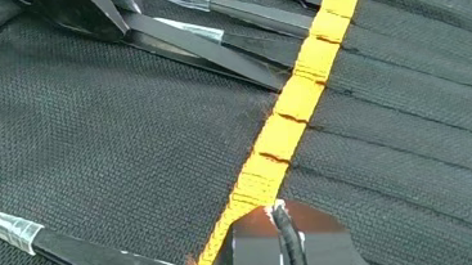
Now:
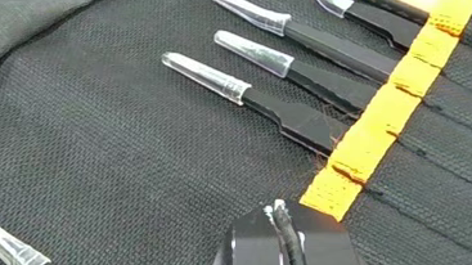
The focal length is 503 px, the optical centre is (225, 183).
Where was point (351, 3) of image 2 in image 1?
out of view
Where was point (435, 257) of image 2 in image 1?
[379, 164]
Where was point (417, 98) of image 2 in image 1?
[336, 44]
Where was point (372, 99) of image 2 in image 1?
[299, 54]
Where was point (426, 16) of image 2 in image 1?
out of view
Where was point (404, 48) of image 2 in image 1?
[316, 6]
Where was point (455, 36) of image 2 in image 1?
out of view
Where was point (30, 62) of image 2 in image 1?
out of view
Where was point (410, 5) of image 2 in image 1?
out of view
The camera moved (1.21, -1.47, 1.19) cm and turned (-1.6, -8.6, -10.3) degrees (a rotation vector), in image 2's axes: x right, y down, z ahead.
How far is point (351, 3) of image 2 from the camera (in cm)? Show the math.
In image 1: out of view, so can't triangulate
Depth by eye ≈ 14.4 cm
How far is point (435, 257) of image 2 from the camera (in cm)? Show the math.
In image 1: (379, 164)
Lens distortion: small
Corrected for the turn = (379, 164) rotated by (1.6, 8.6, 10.3) degrees = (468, 185)
Disparity in y = 185 - 257 = -72 px
Pixels from centre = 185 - 183 = 2 px
Depth = (focal length × move down - pixels from centre × move ahead) / disparity = (503 × (-1.47) - 2 × 1.19) / (-72) = (-739.41 - 2.38) / (-72) = -741.79 / (-72) = 10.3 cm
